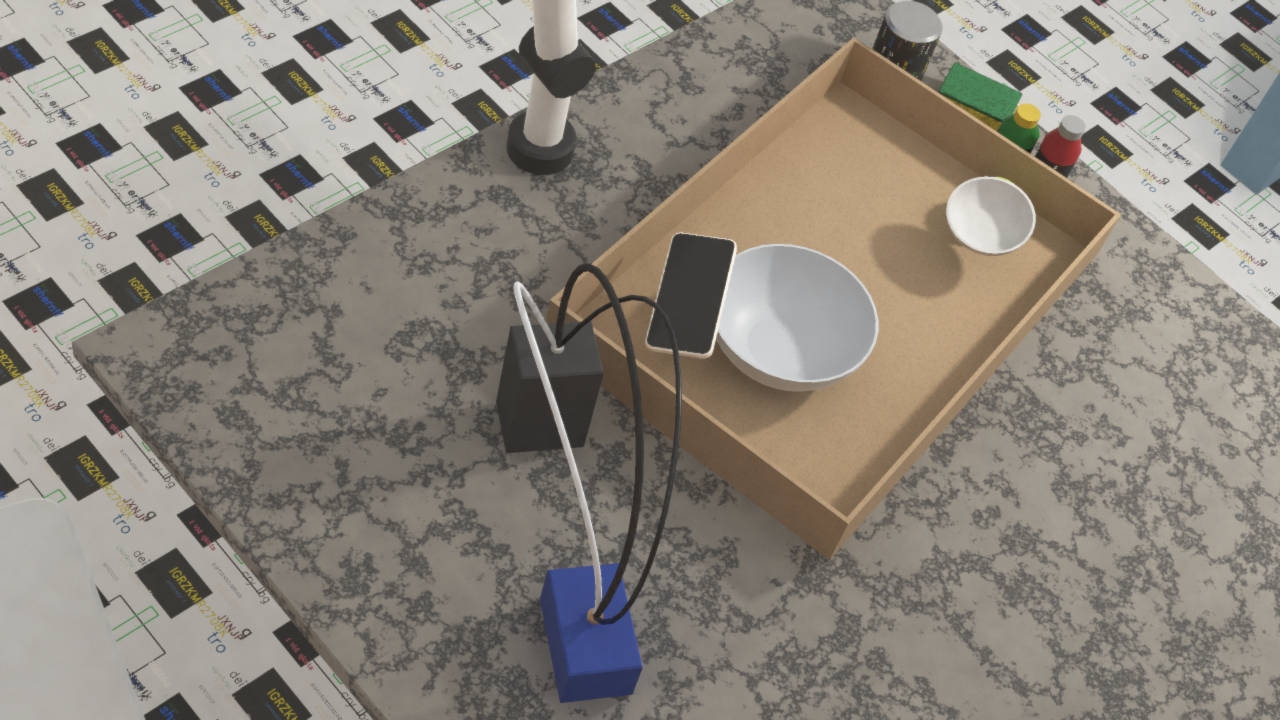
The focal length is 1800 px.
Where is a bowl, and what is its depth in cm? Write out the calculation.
Pixel: (990, 216)
Endpoints: (947, 216), (1034, 216)
Size in pixels = 1034 − 947 = 87 px
True size ≈ 10.2 cm
Depth = focal length × true size / size in pixels = 1800 × 10.2 / 87 = 211.0 cm
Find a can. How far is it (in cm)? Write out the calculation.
Pixel: (909, 36)
Endpoints: (881, 25), (934, 47)
Size in pixels = √((934 − 881)² + (47 − 25)²) = 57 px
True size ≈ 7.1 cm
Depth = focal length × true size / size in pixels = 1800 × 7.1 / 57 = 224.2 cm
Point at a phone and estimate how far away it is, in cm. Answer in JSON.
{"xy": [692, 294], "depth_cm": 197.3}
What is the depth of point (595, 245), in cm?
209.1
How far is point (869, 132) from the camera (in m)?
2.274
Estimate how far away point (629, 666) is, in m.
1.710
